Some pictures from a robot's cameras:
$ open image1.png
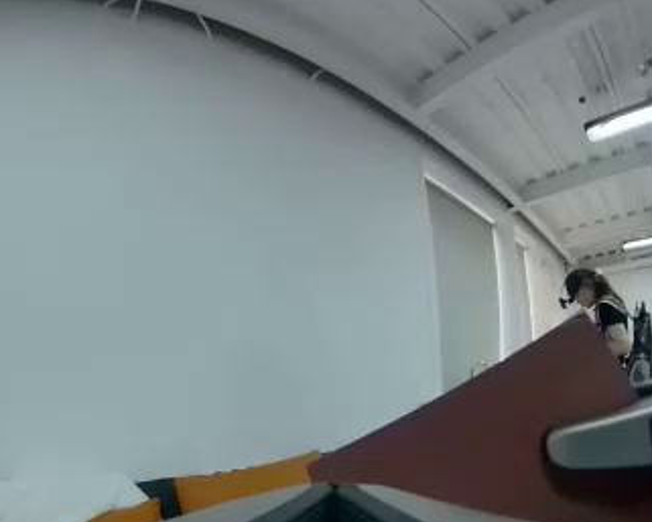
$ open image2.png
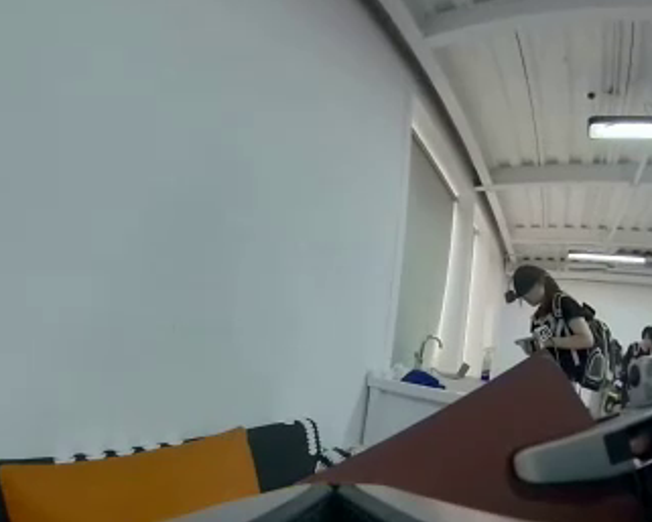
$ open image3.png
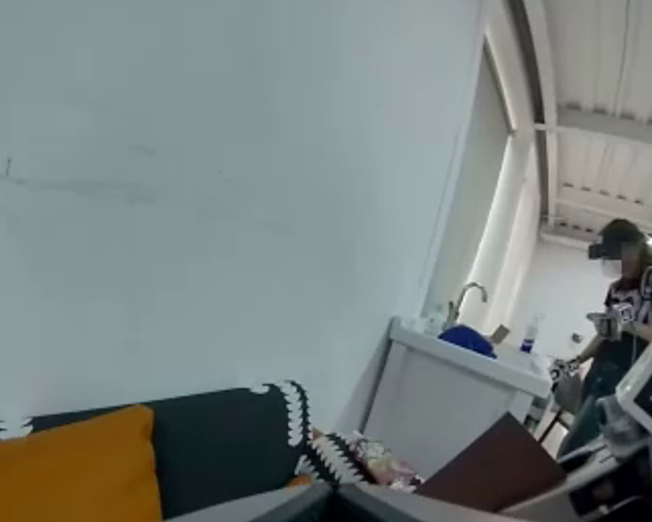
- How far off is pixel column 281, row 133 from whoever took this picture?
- I'd say 0.52 m.
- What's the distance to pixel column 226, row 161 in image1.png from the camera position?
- 1.30 m or so.
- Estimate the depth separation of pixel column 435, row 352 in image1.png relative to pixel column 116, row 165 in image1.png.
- Roughly 0.75 m farther from the camera.
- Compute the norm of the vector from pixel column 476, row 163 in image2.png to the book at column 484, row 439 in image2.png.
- approx 3.13 m
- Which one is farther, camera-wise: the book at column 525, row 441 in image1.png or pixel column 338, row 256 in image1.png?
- Pixel column 338, row 256 in image1.png, by depth.
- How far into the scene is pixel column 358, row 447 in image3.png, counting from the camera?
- It's 0.53 m away.
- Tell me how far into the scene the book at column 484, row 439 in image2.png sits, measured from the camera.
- Approximately 0.15 m.
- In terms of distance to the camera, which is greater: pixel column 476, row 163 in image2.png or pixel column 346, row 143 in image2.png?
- Probably pixel column 476, row 163 in image2.png.
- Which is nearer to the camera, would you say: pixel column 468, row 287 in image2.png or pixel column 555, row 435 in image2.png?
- Pixel column 555, row 435 in image2.png, by the look of it.
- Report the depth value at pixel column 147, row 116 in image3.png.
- It's 0.35 m away.
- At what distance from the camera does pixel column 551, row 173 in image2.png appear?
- That's 2.78 m.
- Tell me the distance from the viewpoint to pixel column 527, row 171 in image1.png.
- 2.95 m.
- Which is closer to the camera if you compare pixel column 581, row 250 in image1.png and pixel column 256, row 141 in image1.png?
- pixel column 256, row 141 in image1.png
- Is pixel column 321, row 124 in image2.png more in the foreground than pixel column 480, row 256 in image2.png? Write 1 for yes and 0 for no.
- 1
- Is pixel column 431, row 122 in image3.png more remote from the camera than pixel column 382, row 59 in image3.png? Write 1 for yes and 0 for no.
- 1
